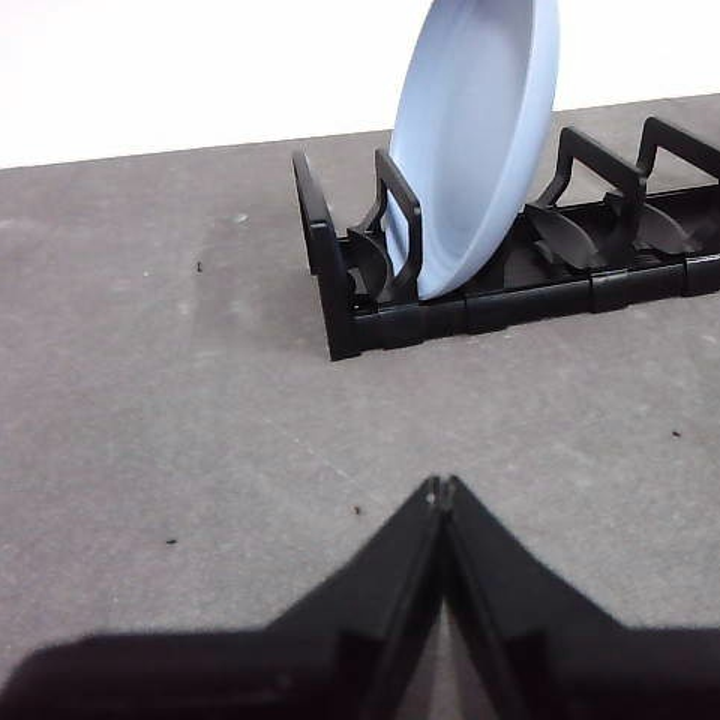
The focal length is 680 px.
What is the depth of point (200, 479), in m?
0.30
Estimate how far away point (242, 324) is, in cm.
40.1
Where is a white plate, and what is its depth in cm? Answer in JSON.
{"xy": [471, 123], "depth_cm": 40.2}
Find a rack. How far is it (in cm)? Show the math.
Location: (618, 251)
Edge pixels: (591, 138), (620, 306)
Size in pixels = sqrt((620 - 591)^2 + (306 - 138)^2) = 170 px
Physical size: about 10.6 cm
Distance = focal length * physical size / size in pixels = 680 * 10.6 / 170 = 42.4 cm
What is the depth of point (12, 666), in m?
0.23
